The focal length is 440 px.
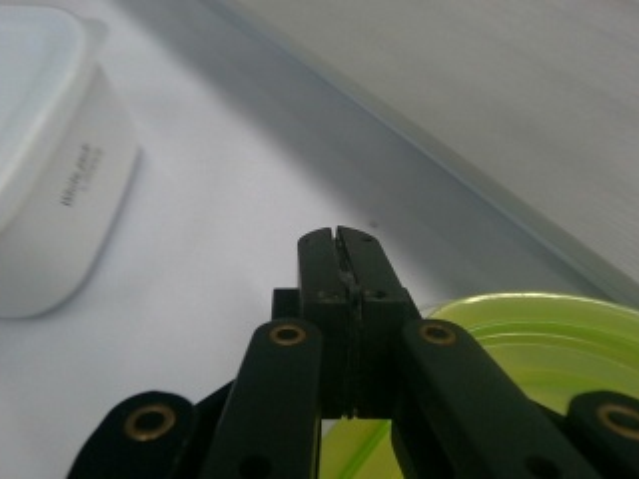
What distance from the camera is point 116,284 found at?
175 millimetres

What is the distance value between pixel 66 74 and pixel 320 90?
11.7 centimetres

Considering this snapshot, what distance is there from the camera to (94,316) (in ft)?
0.554

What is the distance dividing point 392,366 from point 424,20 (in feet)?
0.638

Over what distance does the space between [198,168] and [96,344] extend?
88mm

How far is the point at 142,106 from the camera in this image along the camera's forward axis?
22.3cm

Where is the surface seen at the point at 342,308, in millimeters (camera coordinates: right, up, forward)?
(4, -13, 79)

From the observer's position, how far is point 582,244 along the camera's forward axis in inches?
6.10

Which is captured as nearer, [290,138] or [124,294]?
[124,294]

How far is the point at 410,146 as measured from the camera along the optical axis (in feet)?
0.652

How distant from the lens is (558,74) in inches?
7.61

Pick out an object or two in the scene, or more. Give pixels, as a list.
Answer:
- lime-green bowl (594, 350)

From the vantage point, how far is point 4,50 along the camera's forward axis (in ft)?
0.487

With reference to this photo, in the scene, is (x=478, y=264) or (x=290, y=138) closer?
(x=478, y=264)

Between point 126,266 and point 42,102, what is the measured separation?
0.071 metres

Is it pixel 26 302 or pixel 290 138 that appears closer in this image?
pixel 26 302

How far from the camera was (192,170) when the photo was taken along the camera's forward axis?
0.658 ft

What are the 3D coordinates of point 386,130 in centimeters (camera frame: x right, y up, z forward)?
(3.1, 5.1, 20.4)
